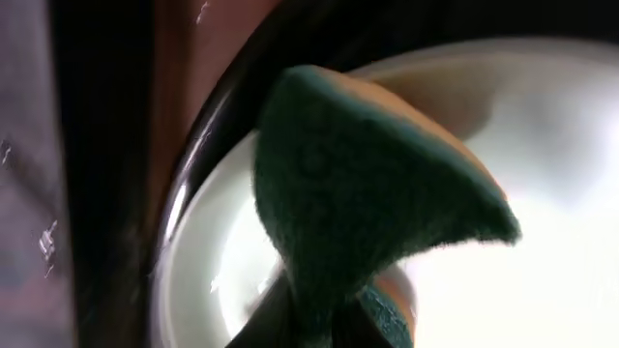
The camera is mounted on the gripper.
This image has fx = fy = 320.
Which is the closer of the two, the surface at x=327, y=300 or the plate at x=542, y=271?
The surface at x=327, y=300
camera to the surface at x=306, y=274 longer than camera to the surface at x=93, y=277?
No
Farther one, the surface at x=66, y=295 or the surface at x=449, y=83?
The surface at x=66, y=295
